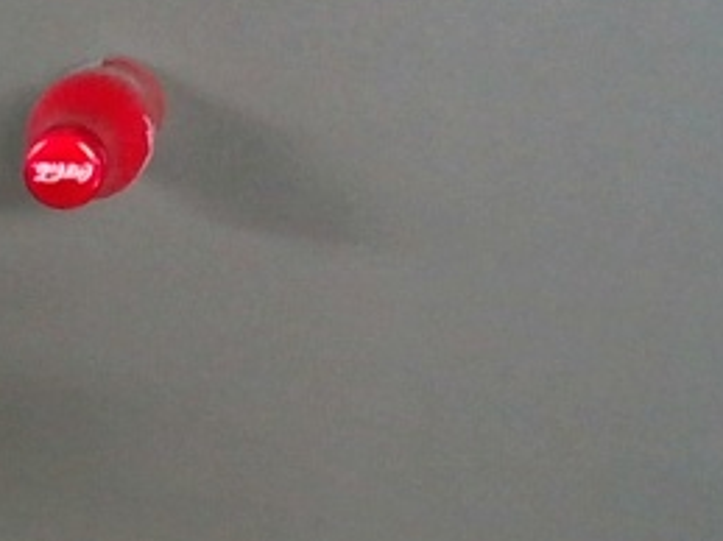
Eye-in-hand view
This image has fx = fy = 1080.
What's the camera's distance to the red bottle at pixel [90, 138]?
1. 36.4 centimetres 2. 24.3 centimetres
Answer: 1. 36.4 centimetres
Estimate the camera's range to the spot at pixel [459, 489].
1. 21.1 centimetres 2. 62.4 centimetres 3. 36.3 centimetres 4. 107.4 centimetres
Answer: 2. 62.4 centimetres
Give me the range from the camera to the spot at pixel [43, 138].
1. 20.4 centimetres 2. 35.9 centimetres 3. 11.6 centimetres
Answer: 2. 35.9 centimetres
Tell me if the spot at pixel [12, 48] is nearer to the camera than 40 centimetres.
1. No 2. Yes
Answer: 1. No
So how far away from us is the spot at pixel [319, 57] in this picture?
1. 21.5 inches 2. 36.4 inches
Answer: 1. 21.5 inches
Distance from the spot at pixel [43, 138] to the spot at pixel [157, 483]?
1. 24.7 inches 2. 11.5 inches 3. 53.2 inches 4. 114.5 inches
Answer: 2. 11.5 inches
